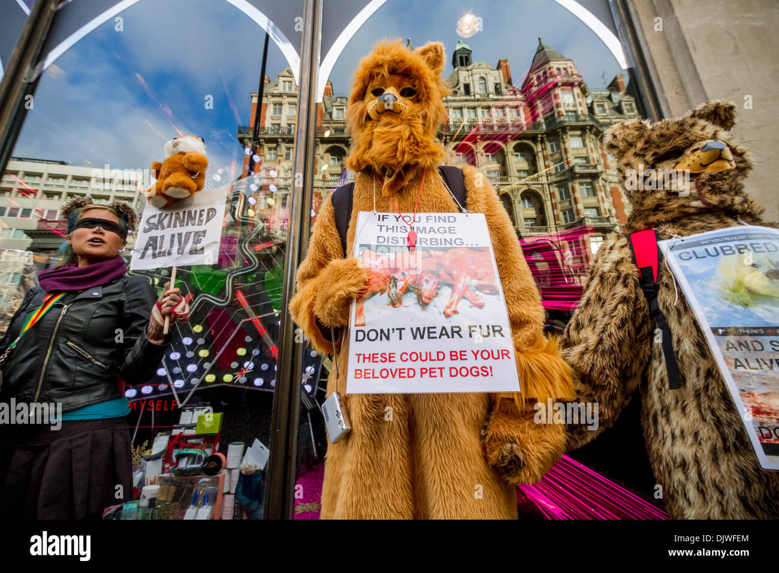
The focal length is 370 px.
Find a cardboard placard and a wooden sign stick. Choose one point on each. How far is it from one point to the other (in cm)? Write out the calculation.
Cardboard placard: pixel (430, 308), depth ≈ 84.3 cm
Wooden sign stick: pixel (169, 314), depth ≈ 124.0 cm
Difference across the image ≈ 83.1 cm
Depth difference = 124.0 − 84.3 = 39.7 cm
Distance = √(difference across the image² + depth difference²) = √(83.1² + 39.7²) = 92.1 cm
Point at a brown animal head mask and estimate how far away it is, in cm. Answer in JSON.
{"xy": [397, 112], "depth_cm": 110.8}
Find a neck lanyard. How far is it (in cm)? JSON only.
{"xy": [410, 225], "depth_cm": 96.4}
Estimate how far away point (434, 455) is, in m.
0.874
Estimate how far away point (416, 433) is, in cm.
92.1
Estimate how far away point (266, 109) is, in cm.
187.2
